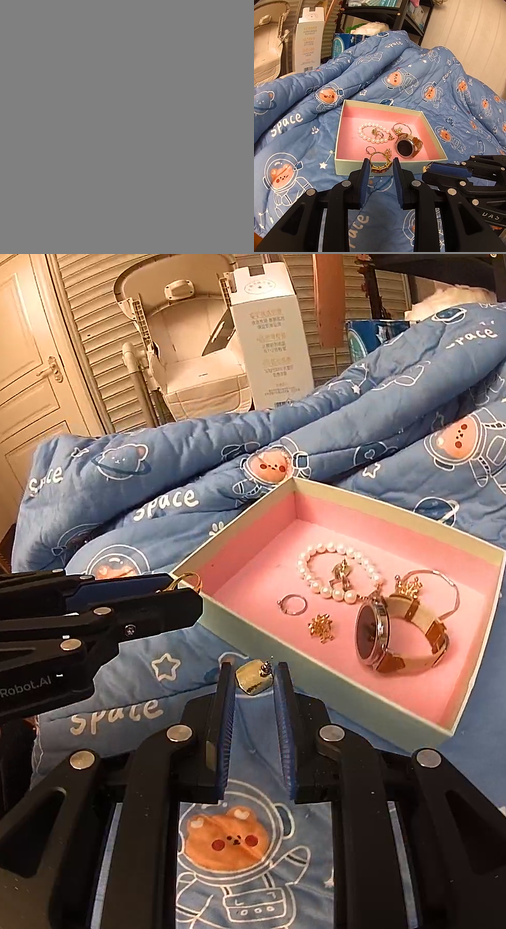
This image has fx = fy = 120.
camera range to the pale green box at pixel (353, 167) (cm) = 16
3D dist the watch at pixel (406, 148) to the quilt at pixel (291, 139) (cm) = 22
estimated depth of the spot at (438, 85) (cm) = 39
the quilt at pixel (291, 139) depth (cm) = 17
the watch at pixel (406, 148) distance to camera (cm) = 23
the pale green box at pixel (353, 167) distance from the spot at (461, 139) (cm) = 37
camera depth of the spot at (368, 128) (cm) = 27
the spot at (461, 139) depth (from camera) (cm) = 34
